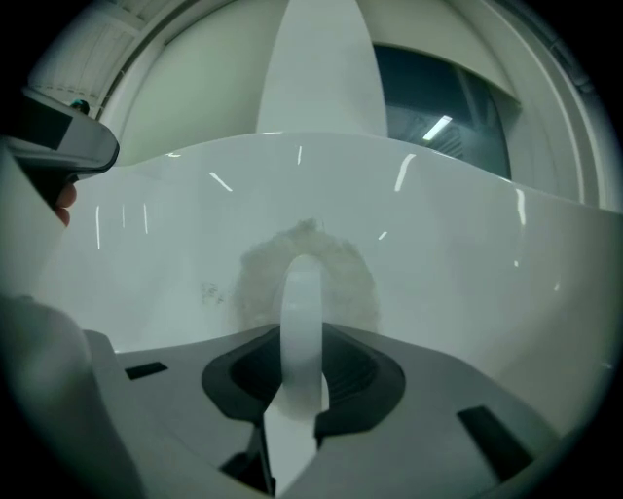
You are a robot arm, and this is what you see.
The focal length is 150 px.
[request] Looking at this photo, what's the depth of pixel column 285, row 257?
[reply] approximately 5.1 inches
[request] Tell me the distance from the viewpoint to pixel column 242, row 211.
[reply] approximately 5.4 inches
[request] What is the depth value of pixel column 313, row 242?
[reply] approximately 5.2 inches
[request] Report the depth value at pixel column 354, row 225.
[reply] approximately 5.3 inches
[request] What's the distance from my viewpoint to pixel column 201, row 257?
[reply] approximately 5.4 inches
[request] I want to know how far pixel column 248, row 254 is from the camera.
[reply] approximately 5.3 inches
[request] How much distance lies between pixel column 248, row 254 and pixel column 242, row 211, point to point?
[reply] approximately 1.8 inches
[request] Tell me the distance from the viewpoint to pixel column 188, row 221.
[reply] approximately 5.5 inches
